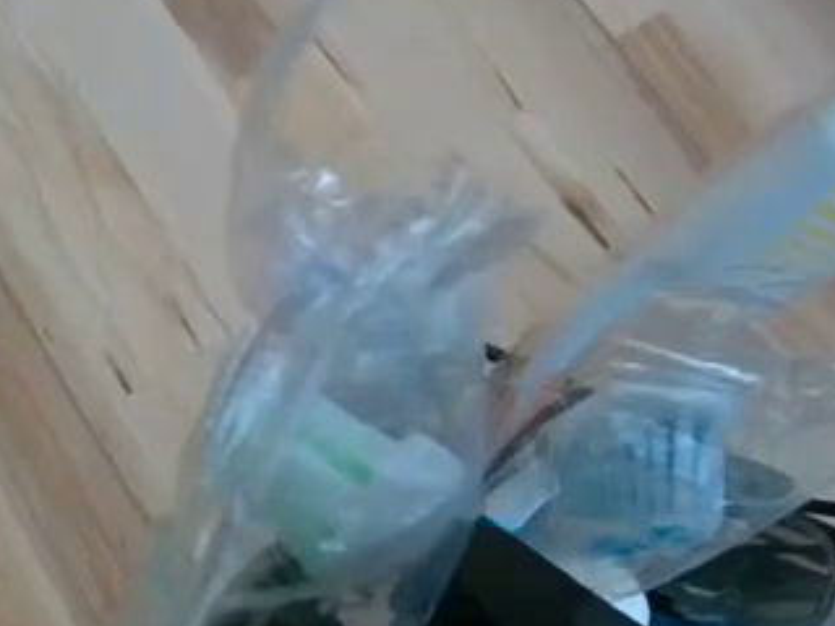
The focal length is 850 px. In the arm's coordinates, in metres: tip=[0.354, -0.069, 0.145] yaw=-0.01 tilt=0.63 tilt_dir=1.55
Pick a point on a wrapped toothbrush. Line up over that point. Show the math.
Wrapped toothbrush: pixel (345, 465)
Spot straight below the gripper: (336, 569)
Error right in the picture ≈ -0.007 m
Error up in the picture ≈ 0.003 m
Picture right, in the arm's axes = (cos(yaw), sin(yaw)) = (cos(-0.01), sin(-0.01)) = (1.000, -0.010)
Picture up, in the arm's axes = (-sin(yaw), cos(yaw)) = (0.010, 1.000)
Move = error right · picture right + error up · picture up = -0.007 · (1.000, -0.010) + 0.003 · (0.010, 1.000) = (-0.007, 0.003) m
Target = tip + move = (0.354, -0.069) + (-0.007, 0.003) = (0.347, -0.066) m
Length of the move = √((-0.007)² + 0.003²) = 0.008 m
Lined up to begin with (within 0.02 m)? 0.008 < 0.02, so yes
